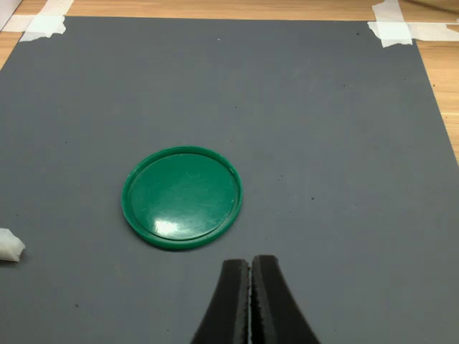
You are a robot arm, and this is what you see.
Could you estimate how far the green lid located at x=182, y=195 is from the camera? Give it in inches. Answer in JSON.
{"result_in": 12.5}
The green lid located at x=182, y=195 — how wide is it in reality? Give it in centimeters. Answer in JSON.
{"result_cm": 8.6}
